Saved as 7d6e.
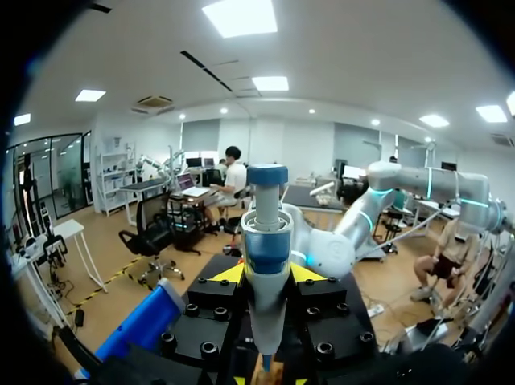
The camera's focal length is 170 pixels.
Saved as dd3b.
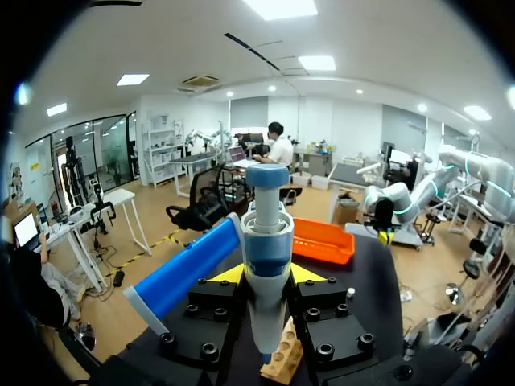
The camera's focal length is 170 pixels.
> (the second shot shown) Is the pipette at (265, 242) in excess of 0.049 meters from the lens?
yes
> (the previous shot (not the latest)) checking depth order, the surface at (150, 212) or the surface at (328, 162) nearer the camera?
The surface at (150, 212) is nearer the lens.
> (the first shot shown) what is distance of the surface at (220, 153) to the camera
Depth: 5.55 meters.
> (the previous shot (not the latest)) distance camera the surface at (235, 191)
The depth is 2.45 meters.
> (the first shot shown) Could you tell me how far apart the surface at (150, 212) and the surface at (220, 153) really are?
Somewhere around 4.68 meters.
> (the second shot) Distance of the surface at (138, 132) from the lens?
Approximately 3.32 meters.
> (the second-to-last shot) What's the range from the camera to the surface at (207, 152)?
Maybe 5.62 meters.
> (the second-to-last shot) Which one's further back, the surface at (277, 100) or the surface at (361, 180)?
The surface at (361, 180) is the farther one.
